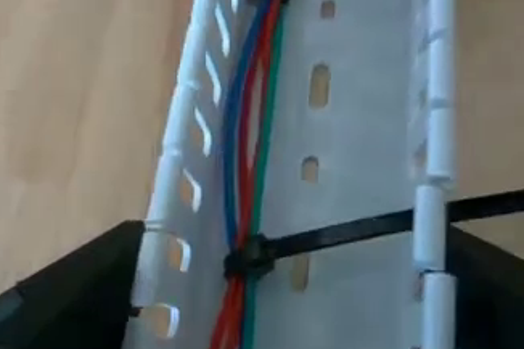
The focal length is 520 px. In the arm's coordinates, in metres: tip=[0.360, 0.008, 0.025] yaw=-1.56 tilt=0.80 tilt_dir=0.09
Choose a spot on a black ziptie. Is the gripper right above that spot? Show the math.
Black ziptie: at (240, 259)
Where the gripper would land: (285, 267)
Offset right in the image ≈ -0.011 m
Offset up in the image ≈ 0.001 m
Image right, in the arm's axes = (cos(yaw), sin(yaw)) = (cos(-1.56), sin(-1.56)) = (0.011, -1.000)
Image up, in the arm's axes = (-sin(yaw), cos(yaw)) = (1.000, 0.011)
Move = offset right × image right + offset up × image up = -0.011 × (0.011, -1.000) + 0.001 × (1.000, 0.011) = (0.001, 0.011) m
New position = tip + move = (0.360, 0.008) + (0.001, 0.011) = (0.361, 0.019) m
Length of the move = √(0.001² + 0.011²) = 0.011 m
Lined up (within 0.02 m)? 0.011 < 0.02, so yes
